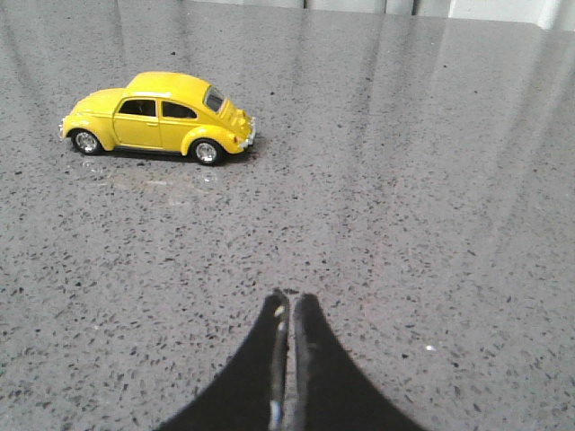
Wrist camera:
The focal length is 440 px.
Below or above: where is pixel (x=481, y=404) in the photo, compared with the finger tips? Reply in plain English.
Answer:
In the photo, pixel (x=481, y=404) is below the finger tips.
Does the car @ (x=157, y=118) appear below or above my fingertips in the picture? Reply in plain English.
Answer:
In the picture, the car @ (x=157, y=118) is above the fingertips.
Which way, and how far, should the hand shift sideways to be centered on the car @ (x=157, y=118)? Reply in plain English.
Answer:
From here, 73 millimetres to the left.
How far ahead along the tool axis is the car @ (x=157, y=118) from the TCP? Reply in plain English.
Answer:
152 millimetres.
